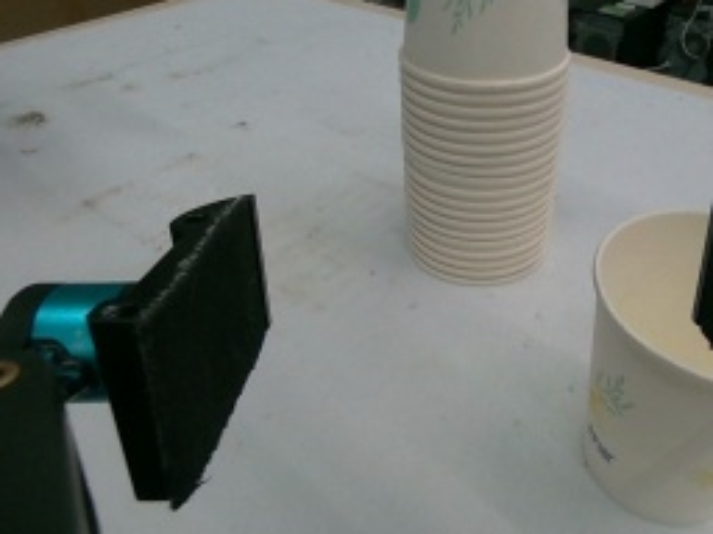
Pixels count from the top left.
[request] How much distance lies between pixel (26,168) and the single cup at (664,390), point to point? Use m.
[reply] approx. 0.398 metres
[request] I want to know how far pixel (104,215) is from the camera. Use m.
[reply] approx. 0.356 metres
[request] Along the viewing direction, how far away is the single cup at (664,390)? Use m.
[reply] approx. 0.145 metres
[request] Can you tell if pixel (338,48) is closer to the camera than pixel (226,513)?
[reply] no
[request] What depth would a depth sensor at the camera report for pixel (112,265)? Use m.
[reply] approx. 0.319 metres
[request] What depth does the camera see pixel (26,168) at? Use m.
[reply] approx. 0.407 metres
[request] whether pixel (29,390) is farther from the viewer than pixel (703,159)
[reply] no
[request] How long would a straight line from pixel (226,513) to pixel (112,265) be? Use m.
[reply] approx. 0.160 metres
